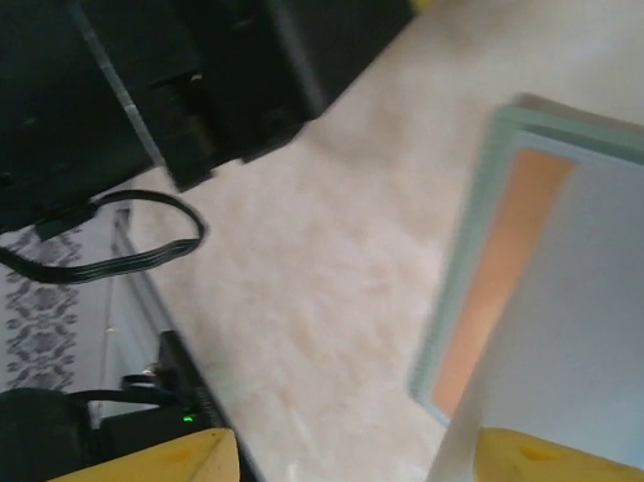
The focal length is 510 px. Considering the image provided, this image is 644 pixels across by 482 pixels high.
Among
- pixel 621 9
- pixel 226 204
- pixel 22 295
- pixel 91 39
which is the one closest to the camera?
pixel 91 39

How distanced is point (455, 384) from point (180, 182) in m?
0.114

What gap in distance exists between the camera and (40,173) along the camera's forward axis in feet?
0.431

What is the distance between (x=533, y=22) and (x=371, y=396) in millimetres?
149

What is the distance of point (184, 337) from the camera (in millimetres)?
404

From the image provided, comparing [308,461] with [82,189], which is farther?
[308,461]

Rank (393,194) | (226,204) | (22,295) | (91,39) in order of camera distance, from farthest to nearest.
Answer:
(22,295) → (226,204) → (393,194) → (91,39)

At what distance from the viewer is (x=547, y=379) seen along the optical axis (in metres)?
0.142

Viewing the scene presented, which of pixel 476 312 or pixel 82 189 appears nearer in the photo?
pixel 82 189

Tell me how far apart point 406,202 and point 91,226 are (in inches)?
18.95

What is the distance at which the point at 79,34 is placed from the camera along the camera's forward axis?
123 mm

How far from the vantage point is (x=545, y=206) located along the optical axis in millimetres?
143

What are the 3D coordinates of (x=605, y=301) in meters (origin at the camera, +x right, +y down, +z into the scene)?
(0.075, 0.016, 0.128)

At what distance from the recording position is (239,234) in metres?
0.315

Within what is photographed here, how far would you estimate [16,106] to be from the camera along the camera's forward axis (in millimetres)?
123

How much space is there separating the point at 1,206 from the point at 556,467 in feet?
0.452

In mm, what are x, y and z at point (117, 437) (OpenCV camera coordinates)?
(-127, 122, 317)

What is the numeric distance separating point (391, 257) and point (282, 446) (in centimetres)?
13.8

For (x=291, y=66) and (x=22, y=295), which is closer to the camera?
(x=291, y=66)

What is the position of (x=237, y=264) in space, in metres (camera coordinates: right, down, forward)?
(-0.052, 0.015, 0.319)

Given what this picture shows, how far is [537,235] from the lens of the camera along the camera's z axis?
14.5 centimetres

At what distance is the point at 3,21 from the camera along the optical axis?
4.84 inches

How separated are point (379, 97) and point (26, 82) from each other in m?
0.125
